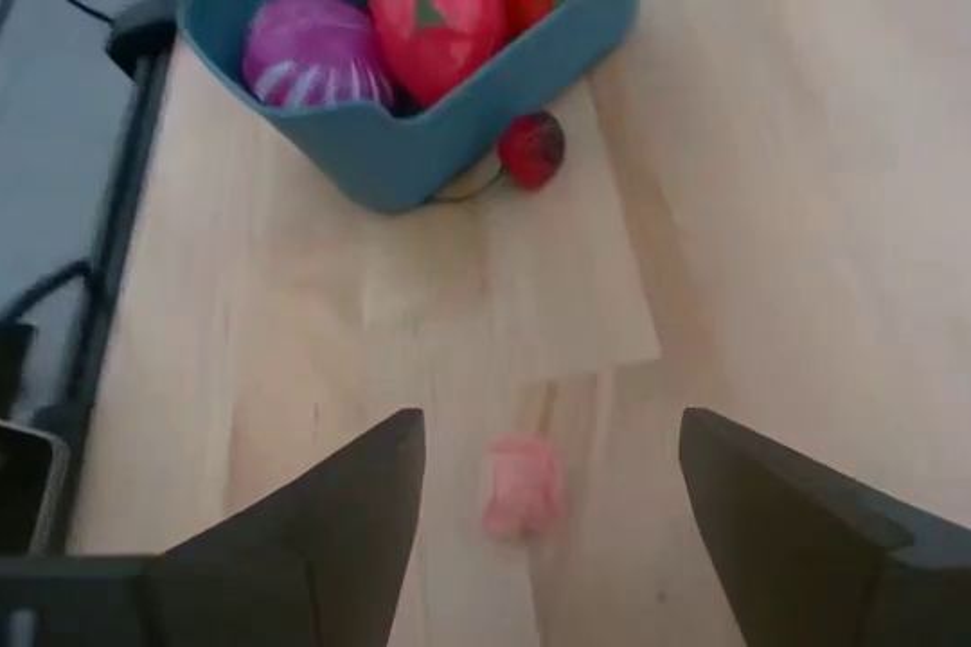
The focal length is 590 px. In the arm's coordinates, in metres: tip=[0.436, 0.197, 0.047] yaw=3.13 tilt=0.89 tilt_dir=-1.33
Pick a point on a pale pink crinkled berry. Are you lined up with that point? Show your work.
Pale pink crinkled berry: pixel (524, 486)
Where the gripper would land, going straight down: (605, 490)
Offset right in the picture ≈ -0.018 m
Offset up in the picture ≈ -0.001 m
Picture right, in the arm's axes = (cos(yaw), sin(yaw)) = (cos(3.13), sin(3.13)) = (-1.000, 0.012)
Picture up, in the arm's axes = (-sin(yaw), cos(yaw)) = (-0.012, -1.000)
Move = offset right × picture right + offset up × picture up = -0.018 × (-1.000, 0.012) + (-0.001) × (-0.012, -1.000) = (0.018, 0.001) m
Target = tip + move = (0.436, 0.197) + (0.018, 0.001) = (0.454, 0.198) m
Length of the move = √(0.018² + 0.001²) = 0.018 m
Lined up (within 0.02 m)? 0.018 < 0.02, so yes
